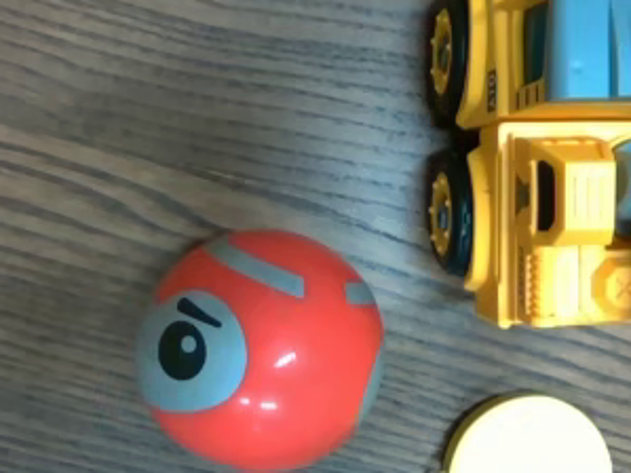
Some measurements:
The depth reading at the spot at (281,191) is 19.7 cm.
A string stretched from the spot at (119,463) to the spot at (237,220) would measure 7.8 cm.
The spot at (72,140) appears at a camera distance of 19.4 cm.
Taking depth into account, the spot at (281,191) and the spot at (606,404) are 11.8 cm apart.
